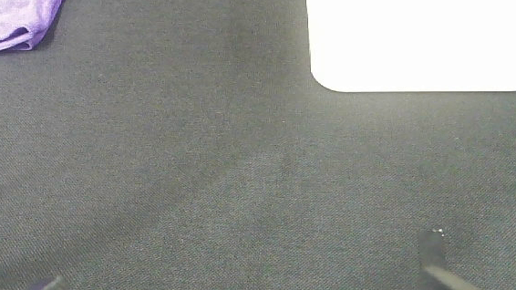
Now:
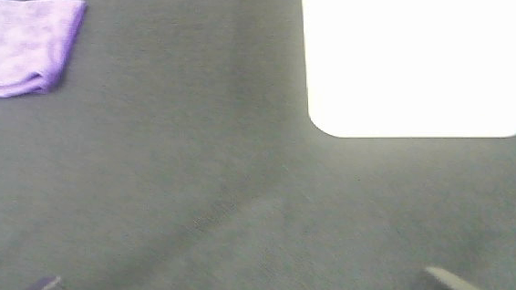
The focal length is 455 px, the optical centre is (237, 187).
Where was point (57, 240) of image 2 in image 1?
[40, 194]
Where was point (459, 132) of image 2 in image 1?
[467, 87]
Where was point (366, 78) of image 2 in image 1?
[368, 32]
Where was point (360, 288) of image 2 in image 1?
[364, 242]
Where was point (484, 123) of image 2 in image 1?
[493, 77]
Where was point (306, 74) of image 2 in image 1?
[306, 31]
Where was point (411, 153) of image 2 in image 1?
[417, 108]
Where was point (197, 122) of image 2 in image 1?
[191, 78]
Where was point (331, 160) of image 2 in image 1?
[332, 114]
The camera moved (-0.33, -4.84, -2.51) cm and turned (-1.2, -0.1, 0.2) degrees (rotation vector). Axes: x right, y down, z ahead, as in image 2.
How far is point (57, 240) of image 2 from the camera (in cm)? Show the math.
Match in image 1: (40, 194)
Lens distortion: small
Without the rotation = (40, 194) rotated by (1.2, 0.1, -0.2) degrees = (41, 185)
Parallax in y = 185 - 240 = -55 px
Pixels from centre = 185 - 187 = -2 px
Depth = (focal length * move down - pixels from centre * move ahead) / parallax = (455 * (-4.84) - (-2) * (-2.51)) / (-55) = (-2202.2 - 5.02) / (-55) = -2207.22 / (-55) = 40.1 cm
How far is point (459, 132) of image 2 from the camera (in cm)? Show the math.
Match in image 1: (467, 87)
Lens distortion: small
Without the rotation = (467, 87) rotated by (1.2, 0.1, -0.2) degrees = (469, 76)
Parallax in y = 76 - 132 = -56 px
Pixels from centre = 76 - 187 = -111 px
Depth = (focal length * move down - pixels from centre * move ahead) / parallax = (455 * (-4.84) - (-111) * (-2.51)) / (-56) = (-2202.2 - 278.61) / (-56) = -2480.81 / (-56) = 44.3 cm
